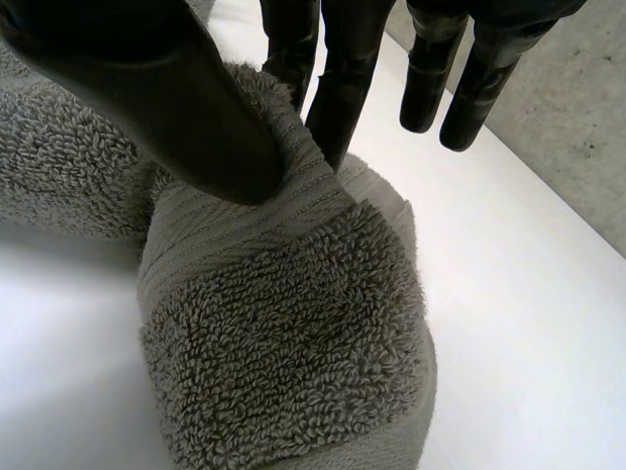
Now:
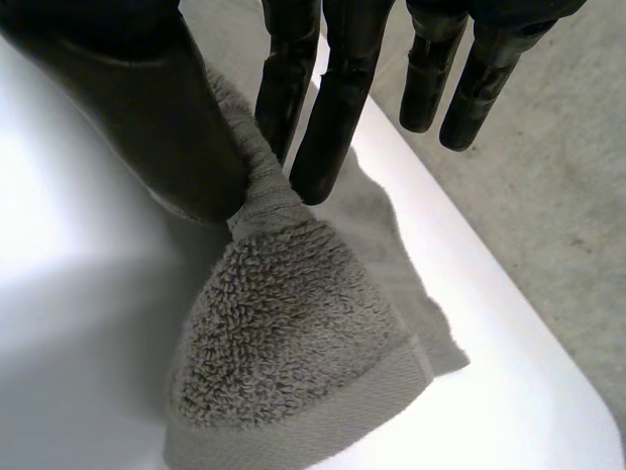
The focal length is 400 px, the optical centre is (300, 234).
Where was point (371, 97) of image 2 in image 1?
hidden
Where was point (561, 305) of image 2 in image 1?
out of view
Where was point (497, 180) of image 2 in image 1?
[625, 178]
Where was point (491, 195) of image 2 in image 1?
[618, 196]
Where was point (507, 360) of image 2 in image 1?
out of view
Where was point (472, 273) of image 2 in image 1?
[611, 288]
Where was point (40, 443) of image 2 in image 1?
out of view
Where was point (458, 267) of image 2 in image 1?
[595, 284]
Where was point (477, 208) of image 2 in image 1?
[602, 211]
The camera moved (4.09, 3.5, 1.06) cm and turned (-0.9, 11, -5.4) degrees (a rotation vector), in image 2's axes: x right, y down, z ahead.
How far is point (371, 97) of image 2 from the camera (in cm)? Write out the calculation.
Same point in image 1: hidden, so can't triangulate
Depth ≈ 71.1 cm
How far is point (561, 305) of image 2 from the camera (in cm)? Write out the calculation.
Same point in image 1: out of view, so can't triangulate
Depth ≈ 59.2 cm
